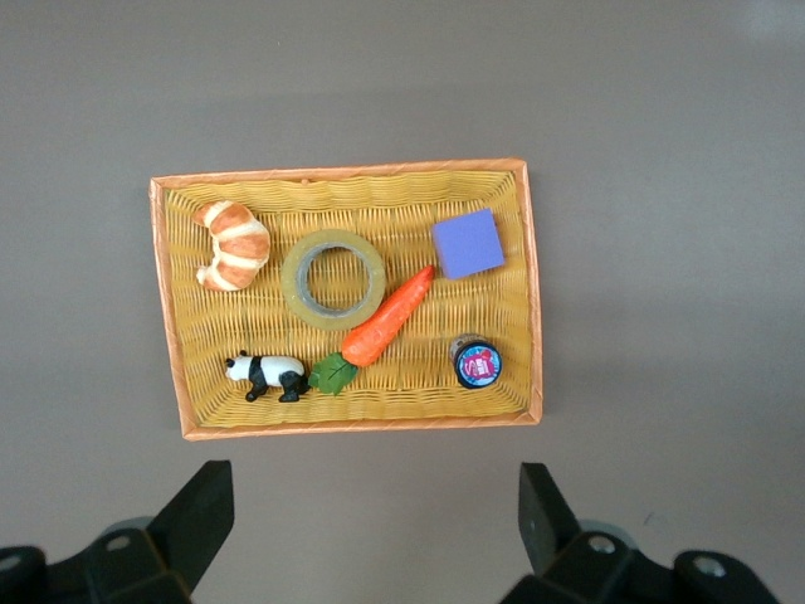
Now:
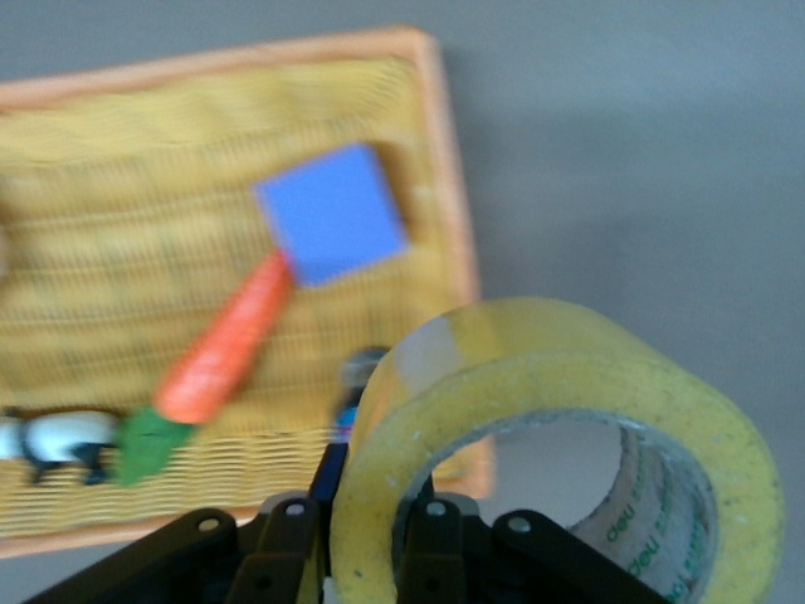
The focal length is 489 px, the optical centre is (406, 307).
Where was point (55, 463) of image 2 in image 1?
[266, 387]
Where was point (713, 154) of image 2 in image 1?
[674, 239]
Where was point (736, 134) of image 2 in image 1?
[686, 229]
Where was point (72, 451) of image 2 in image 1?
[281, 377]
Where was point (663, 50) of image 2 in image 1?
[643, 183]
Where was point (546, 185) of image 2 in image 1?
[578, 248]
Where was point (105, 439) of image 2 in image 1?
[301, 373]
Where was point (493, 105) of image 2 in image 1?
[551, 202]
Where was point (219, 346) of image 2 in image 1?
[387, 317]
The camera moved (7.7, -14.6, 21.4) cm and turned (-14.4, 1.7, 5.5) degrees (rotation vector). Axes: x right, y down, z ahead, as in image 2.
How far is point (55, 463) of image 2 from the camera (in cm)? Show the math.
Same point in image 1: (266, 387)
Lens distortion: small
Corrected for the turn = (266, 387) rotated by (14.4, -1.7, -5.5) degrees = (254, 277)
Parallax in x = 254 − 55 = 199 px
Pixels from centre = 254 − 406 = -152 px
Depth = (focal length × move right − pixels from centre × move ahead) / parallax = (489 × 7.7 − (-152) × 21.4) / 199 = (3765.3 − (-3252.8)) / 199 = 7018.1 / 199 = 35.3 cm
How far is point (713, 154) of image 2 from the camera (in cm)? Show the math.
Same point in image 1: (674, 239)
Lens distortion: small
Corrected for the turn = (674, 239) rotated by (14.4, -1.7, -5.5) degrees = (661, 81)
Parallax in y = 81 − 154 = -73 px
Pixels from centre = 81 − 307 = -226 px
Depth = (focal length × move down − pixels from centre × move ahead) / parallax = (489 × (-14.6) − (-226) × 21.4) / (-73) = (-7139.4 − (-4836.4)) / (-73) = -2303 / (-73) = 31.5 cm
